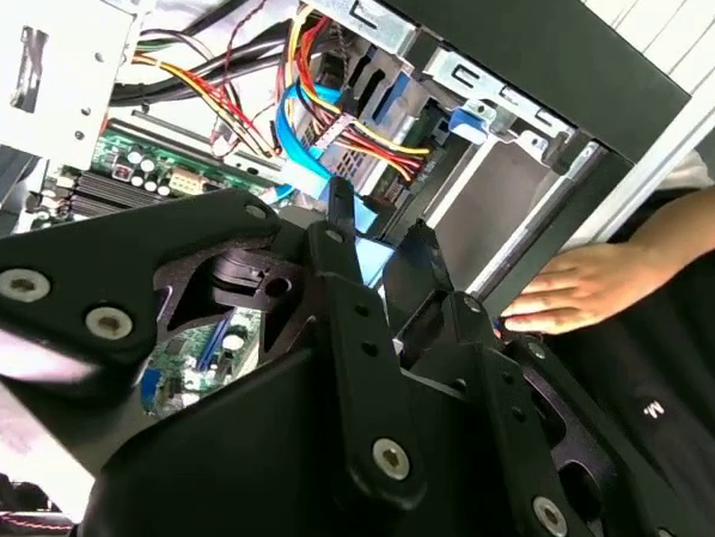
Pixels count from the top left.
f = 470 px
**Question:** Who's closer to the camera, the point at (483, 211) or the point at (150, 286)?
**Answer:** The point at (150, 286)

**Question:** How far back from the point at (688, 421) is the point at (569, 342) along the optical axis?
**Answer:** 13.5cm

**Question:** For the point at (604, 50) and the point at (123, 347), whose distance to the camera is larger?
**Answer:** The point at (604, 50)

